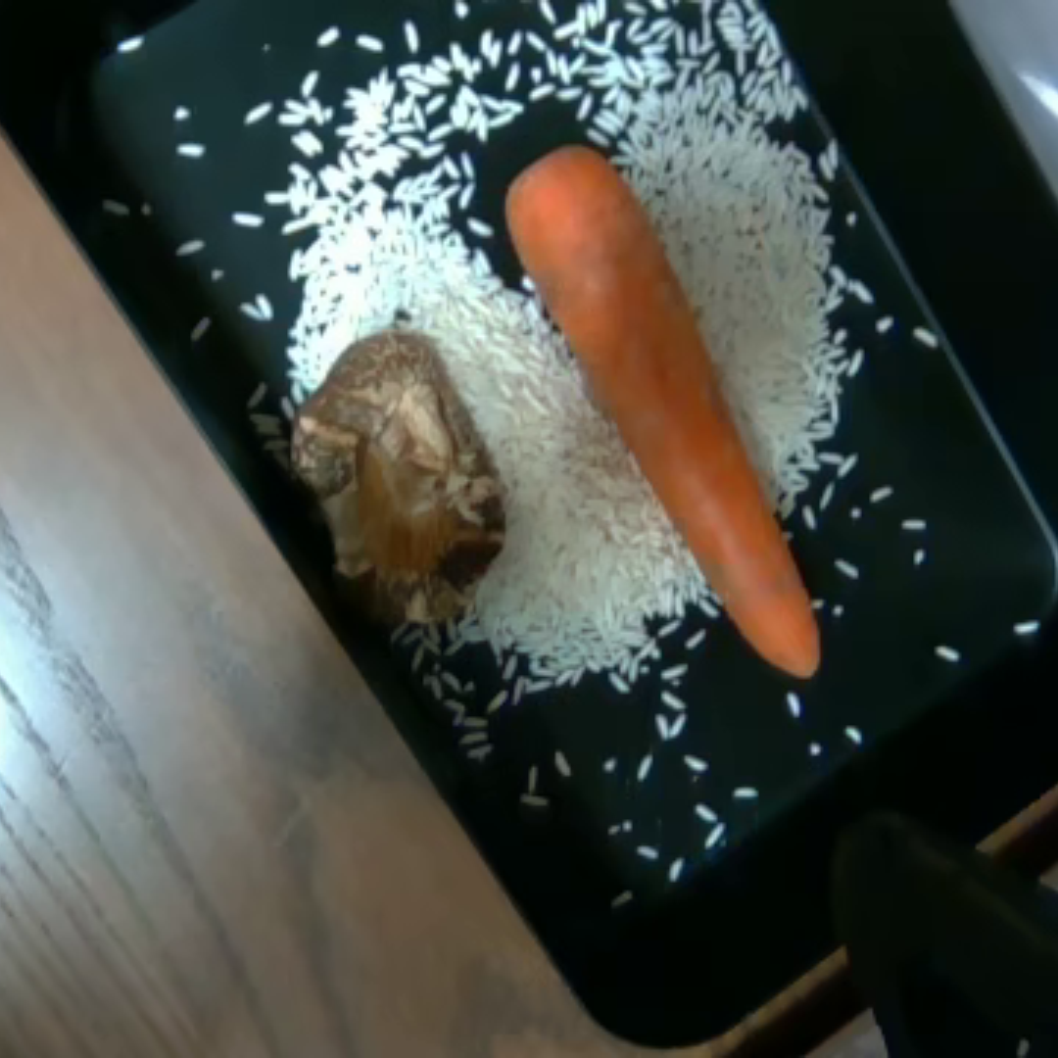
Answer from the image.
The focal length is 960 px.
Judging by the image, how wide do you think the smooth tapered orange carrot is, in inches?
Around 0.9 inches.
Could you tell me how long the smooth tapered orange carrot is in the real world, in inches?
Around 5.4 inches.
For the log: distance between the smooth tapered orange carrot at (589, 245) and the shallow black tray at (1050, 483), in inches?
Around 5.8 inches.
